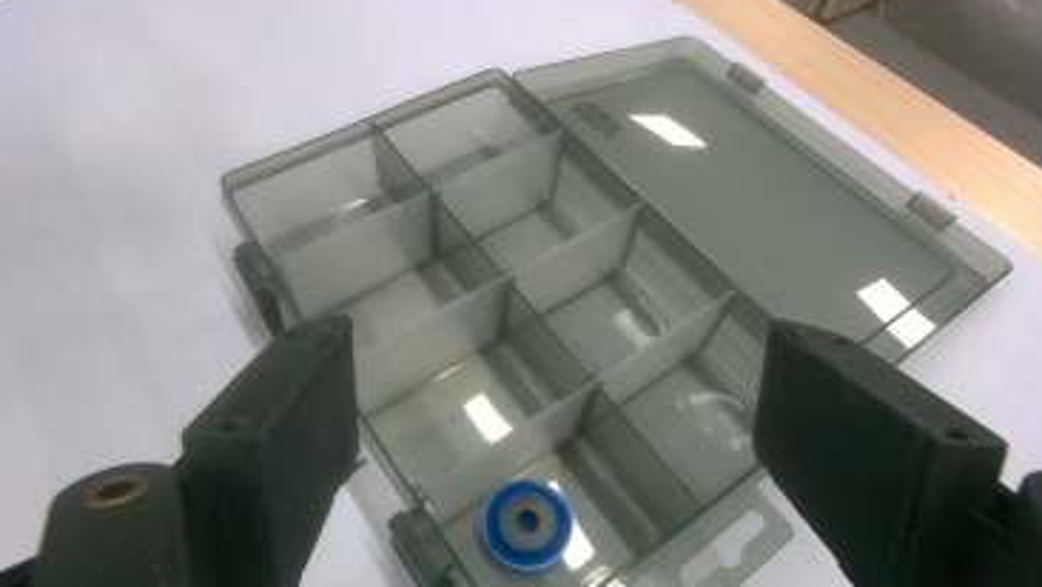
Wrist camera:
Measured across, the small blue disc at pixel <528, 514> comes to 1.1 in.
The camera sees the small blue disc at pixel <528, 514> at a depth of 8.0 in.
